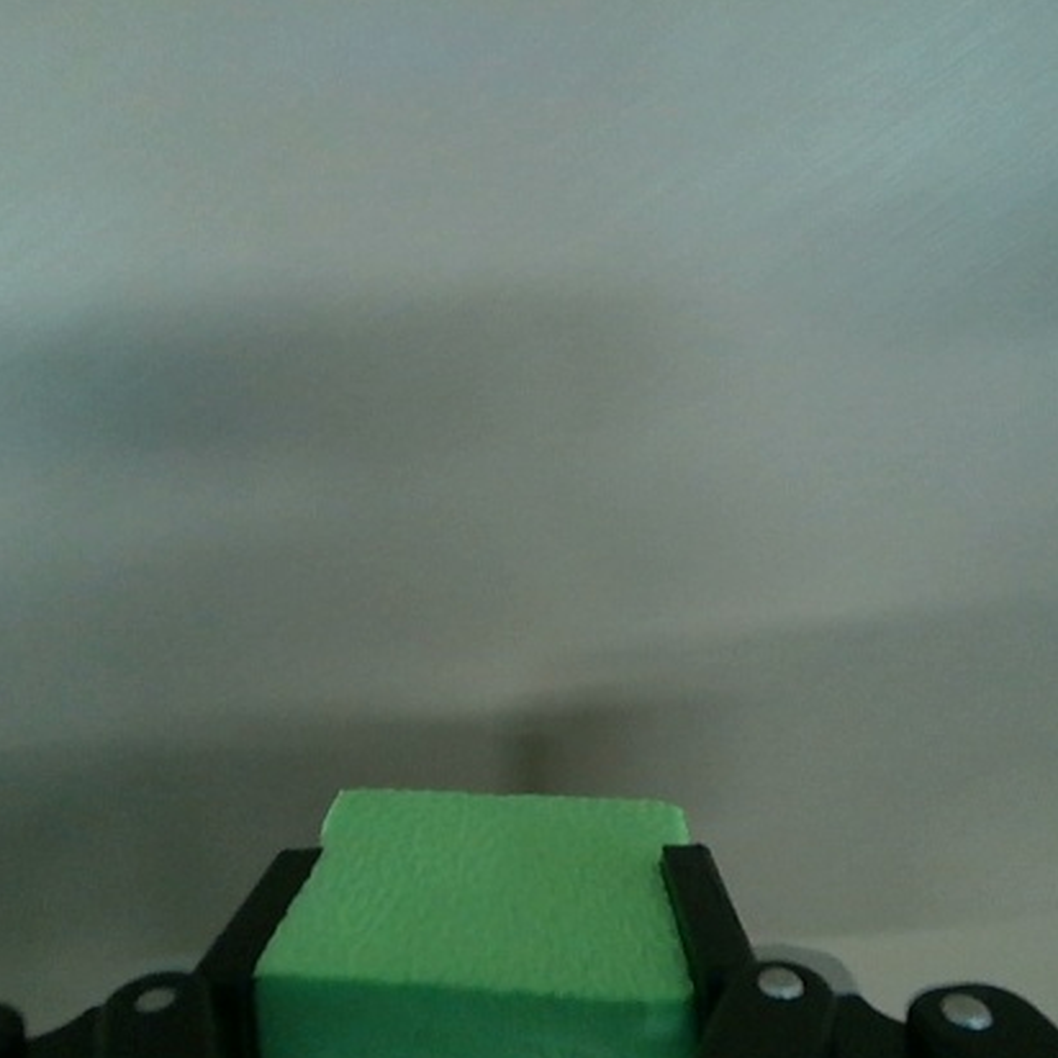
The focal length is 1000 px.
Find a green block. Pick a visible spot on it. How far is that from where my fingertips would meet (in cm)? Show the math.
Where the fingertips would meet: pixel (495, 884), depth ≈ 16.4 cm
Green block: pixel (471, 969), depth ≈ 12.2 cm
Forward = object depth - fingertip depth = 12.2 - 16.4 = -4.2 cm
Right of the fingertips ≈ 0.0 cm
Down from the fingertips ≈ -0.5 cm
Total distance = √(forward² + right² + down²) = √((-4.2)² + 0.0² + (-0.5)²) = 4.2 cm
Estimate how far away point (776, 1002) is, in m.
0.110
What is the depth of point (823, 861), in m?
0.227
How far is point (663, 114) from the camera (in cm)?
18.5
